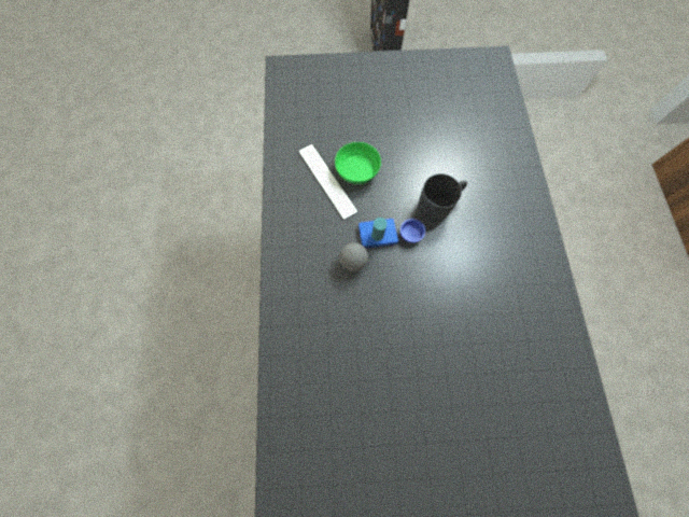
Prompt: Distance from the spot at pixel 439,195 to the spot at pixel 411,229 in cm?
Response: approximately 10.7 centimetres

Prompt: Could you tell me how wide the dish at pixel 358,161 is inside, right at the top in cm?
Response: approximately 9.7 centimetres

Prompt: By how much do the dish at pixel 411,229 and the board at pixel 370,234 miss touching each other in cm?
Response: approximately 0.8 centimetres

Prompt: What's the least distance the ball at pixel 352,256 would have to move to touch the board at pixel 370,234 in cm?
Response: approximately 0.8 centimetres

